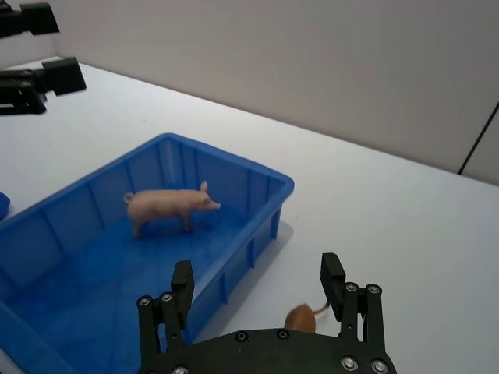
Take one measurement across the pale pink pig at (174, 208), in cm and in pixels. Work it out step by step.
Actual span ≈ 9.2 cm
Edge pixels: (128, 216), (217, 202)
Span in pixels = √((217 - 128)² + (216 - 202)²) = 90 px
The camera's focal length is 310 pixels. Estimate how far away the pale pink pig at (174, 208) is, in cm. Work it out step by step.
Distance = focal length · actual span / span in pixels = 310 · 9.2 / 90 = 31.7 cm
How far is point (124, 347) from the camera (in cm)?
24.1
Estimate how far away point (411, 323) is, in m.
0.265
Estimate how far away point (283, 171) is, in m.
0.438
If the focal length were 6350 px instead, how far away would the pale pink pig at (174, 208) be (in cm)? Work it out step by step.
Distance = focal length · actual span / span in pixels = 6350 · 9.2 / 90 = 649.1 cm
